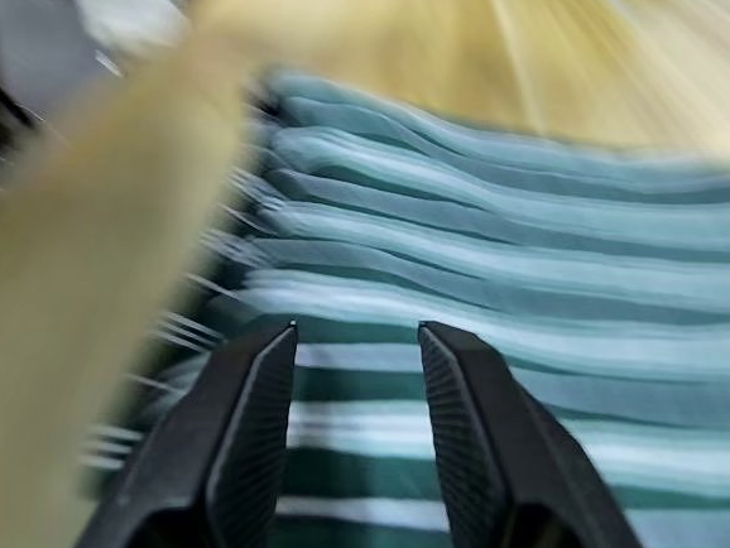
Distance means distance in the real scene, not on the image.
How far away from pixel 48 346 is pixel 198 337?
1.88 inches

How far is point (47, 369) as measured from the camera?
114 mm

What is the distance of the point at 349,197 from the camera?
0.548 feet

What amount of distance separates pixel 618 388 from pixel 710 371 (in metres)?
0.041

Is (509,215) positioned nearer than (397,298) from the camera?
No

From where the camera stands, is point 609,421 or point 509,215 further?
point 509,215

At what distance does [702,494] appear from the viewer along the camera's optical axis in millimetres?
108

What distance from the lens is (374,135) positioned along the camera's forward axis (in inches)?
7.47

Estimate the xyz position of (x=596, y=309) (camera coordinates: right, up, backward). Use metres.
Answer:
(0.089, -0.014, -0.148)

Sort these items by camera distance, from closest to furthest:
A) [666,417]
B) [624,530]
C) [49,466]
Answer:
1. [624,530]
2. [49,466]
3. [666,417]

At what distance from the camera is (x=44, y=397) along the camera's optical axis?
10.9 cm

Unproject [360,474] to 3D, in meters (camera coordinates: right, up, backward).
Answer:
(-0.001, -0.053, -0.099)

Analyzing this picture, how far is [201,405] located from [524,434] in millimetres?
52

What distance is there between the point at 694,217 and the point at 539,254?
98 millimetres

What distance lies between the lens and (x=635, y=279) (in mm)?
162

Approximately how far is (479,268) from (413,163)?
0.063 m

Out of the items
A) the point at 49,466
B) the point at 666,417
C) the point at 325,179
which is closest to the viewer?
the point at 49,466

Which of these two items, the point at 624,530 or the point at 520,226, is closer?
the point at 624,530

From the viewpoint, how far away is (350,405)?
0.362 feet

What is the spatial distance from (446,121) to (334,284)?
0.429 ft

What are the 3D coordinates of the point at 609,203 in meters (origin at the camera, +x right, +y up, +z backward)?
(0.120, 0.034, -0.193)

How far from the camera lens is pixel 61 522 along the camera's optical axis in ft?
0.301

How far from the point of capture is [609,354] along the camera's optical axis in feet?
0.445
